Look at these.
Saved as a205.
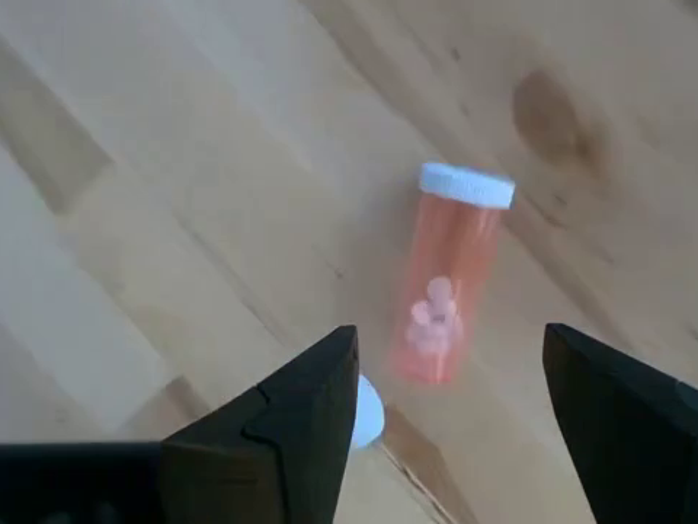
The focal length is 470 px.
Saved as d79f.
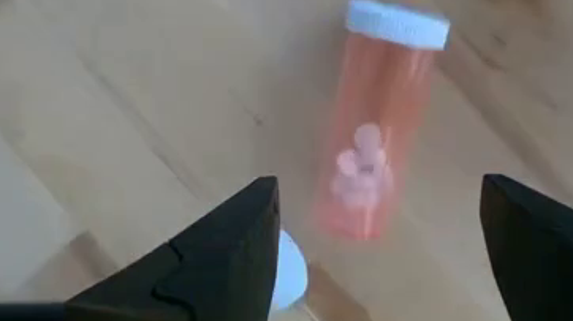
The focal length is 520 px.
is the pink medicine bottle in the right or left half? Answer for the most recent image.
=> Right.
